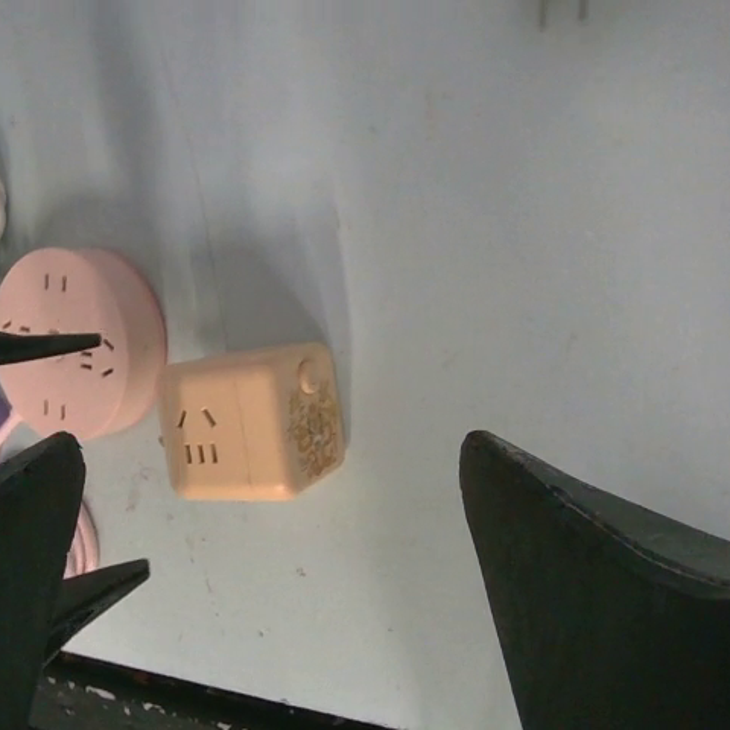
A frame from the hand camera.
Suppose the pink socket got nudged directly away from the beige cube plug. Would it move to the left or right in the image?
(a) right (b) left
b

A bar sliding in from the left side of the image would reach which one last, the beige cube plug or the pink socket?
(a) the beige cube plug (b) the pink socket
a

